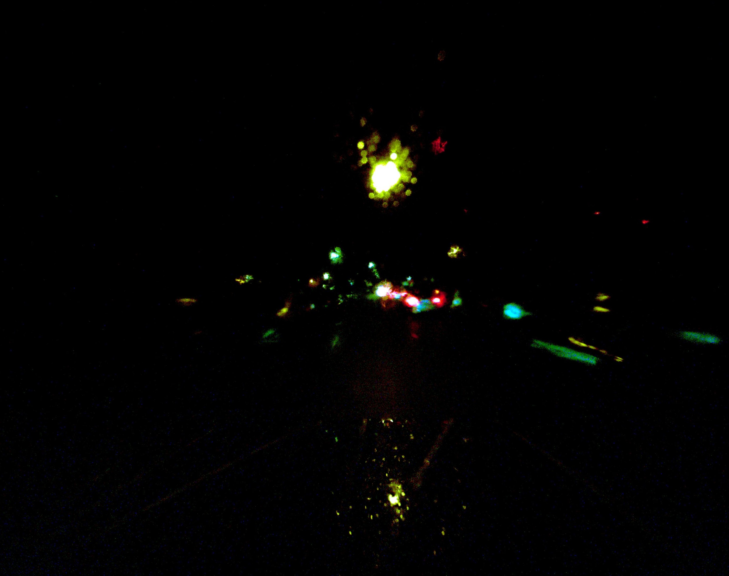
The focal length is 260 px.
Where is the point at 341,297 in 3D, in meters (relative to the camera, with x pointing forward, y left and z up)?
(18.60, 1.80, -0.48)

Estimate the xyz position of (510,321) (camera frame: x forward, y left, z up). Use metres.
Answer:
(10.17, -5.73, -1.20)

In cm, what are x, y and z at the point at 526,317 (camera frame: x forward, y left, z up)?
(972, -610, -103)

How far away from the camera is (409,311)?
16.0 metres

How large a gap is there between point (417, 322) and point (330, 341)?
4457mm

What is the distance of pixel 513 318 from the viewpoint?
9.83 meters

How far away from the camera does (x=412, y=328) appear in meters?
9.64

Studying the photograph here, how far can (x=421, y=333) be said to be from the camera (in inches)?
343

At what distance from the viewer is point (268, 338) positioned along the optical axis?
630 cm

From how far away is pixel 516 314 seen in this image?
9.73m

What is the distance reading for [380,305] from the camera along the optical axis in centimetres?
2176

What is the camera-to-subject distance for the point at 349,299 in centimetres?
3099

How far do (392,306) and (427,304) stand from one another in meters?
6.74

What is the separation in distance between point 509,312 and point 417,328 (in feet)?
12.0

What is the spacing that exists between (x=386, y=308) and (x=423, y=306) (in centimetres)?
617

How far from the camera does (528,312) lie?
968 centimetres
